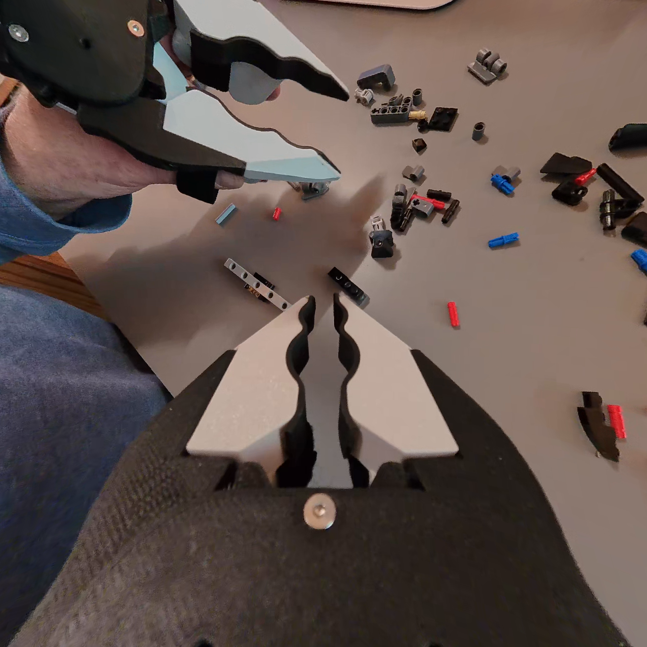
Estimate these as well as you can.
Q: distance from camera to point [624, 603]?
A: Approx. 4.8 inches.
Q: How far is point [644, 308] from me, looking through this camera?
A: Approx. 5.6 inches.
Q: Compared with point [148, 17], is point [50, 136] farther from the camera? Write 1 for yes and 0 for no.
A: 1
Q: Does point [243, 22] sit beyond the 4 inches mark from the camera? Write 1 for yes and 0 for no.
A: 1
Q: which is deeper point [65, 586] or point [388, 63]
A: Point [388, 63].
